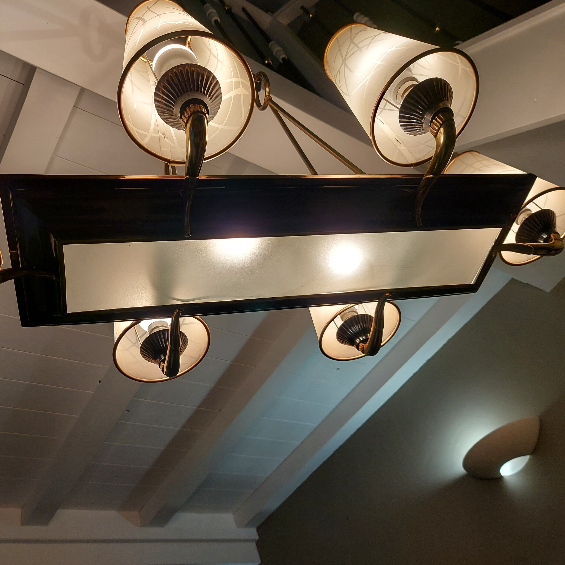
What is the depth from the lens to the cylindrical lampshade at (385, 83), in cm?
71.4
